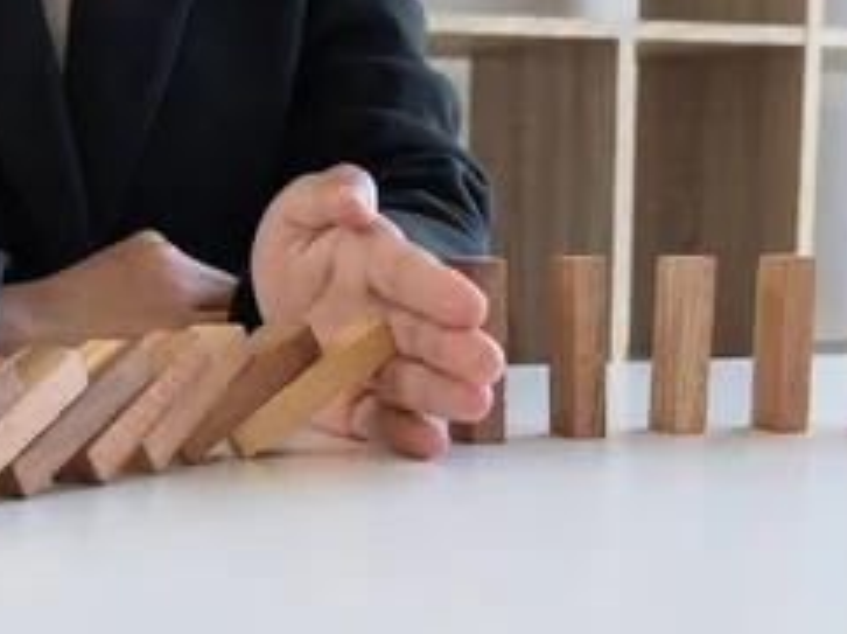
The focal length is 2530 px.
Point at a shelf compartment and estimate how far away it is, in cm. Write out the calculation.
Pixel: (715, 176)
Endpoints: (645, 355), (736, 54)
Span in pixels = √((736 − 645)² + (355 − 54)²) = 314 px
Actual span ≈ 27.5 cm
Depth = focal length × actual span / span in pixels = 2530 × 27.5 / 314 = 221.6 cm
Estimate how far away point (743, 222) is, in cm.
218.6
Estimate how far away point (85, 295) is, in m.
1.188
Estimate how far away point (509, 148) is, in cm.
215.4
